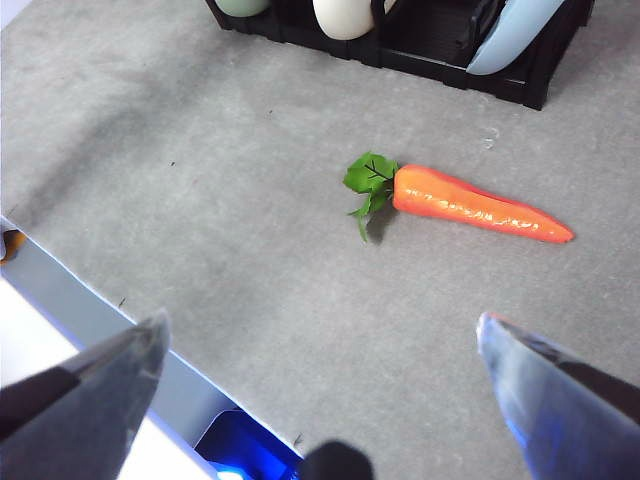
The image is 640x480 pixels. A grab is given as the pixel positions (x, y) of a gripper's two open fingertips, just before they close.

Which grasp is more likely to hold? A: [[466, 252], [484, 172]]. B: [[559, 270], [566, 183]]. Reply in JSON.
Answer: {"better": "A", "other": "slips"}

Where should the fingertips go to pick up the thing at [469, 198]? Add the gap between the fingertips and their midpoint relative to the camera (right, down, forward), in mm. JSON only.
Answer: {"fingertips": [[471, 239], [486, 185]], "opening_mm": 51, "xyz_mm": [123, -22, 369]}

